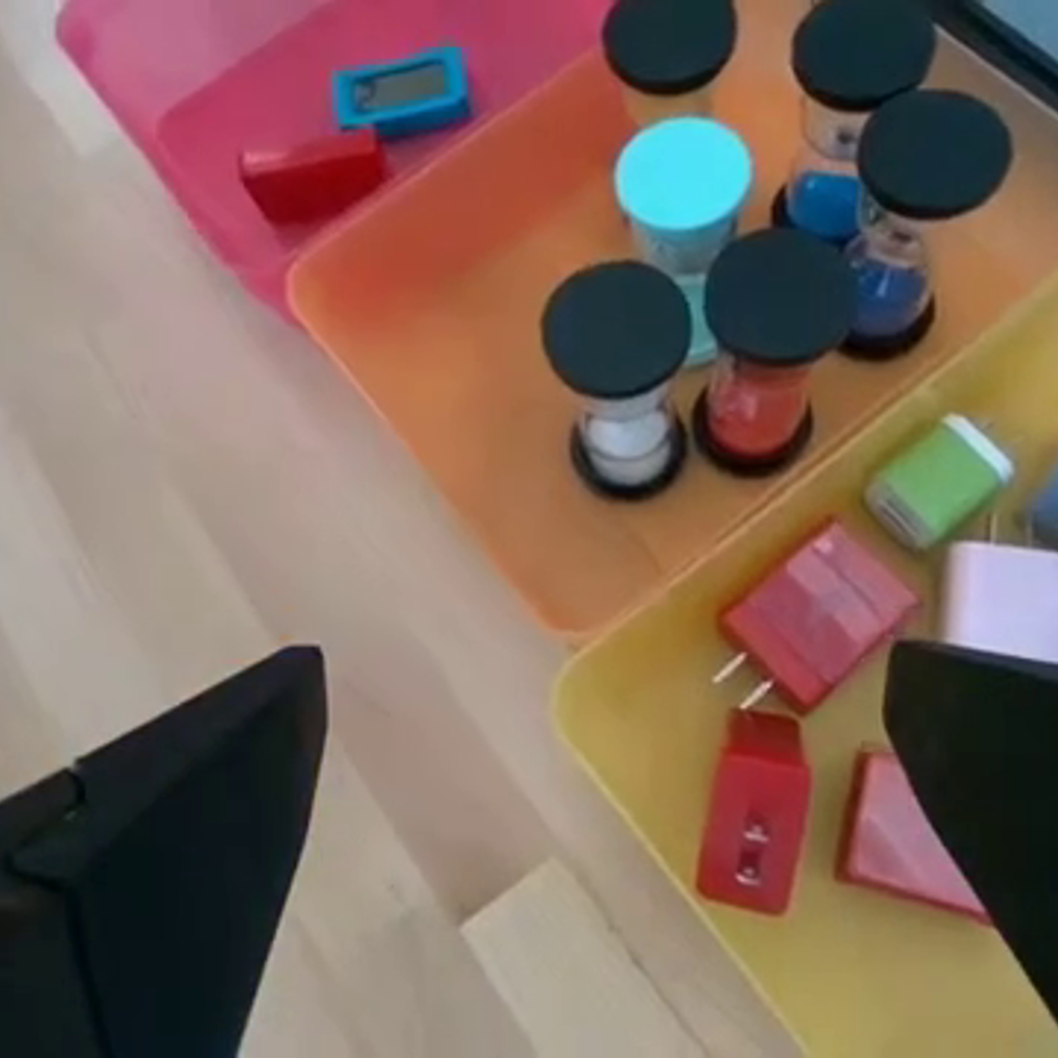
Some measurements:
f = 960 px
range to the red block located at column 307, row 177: 17in
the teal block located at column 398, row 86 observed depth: 18in
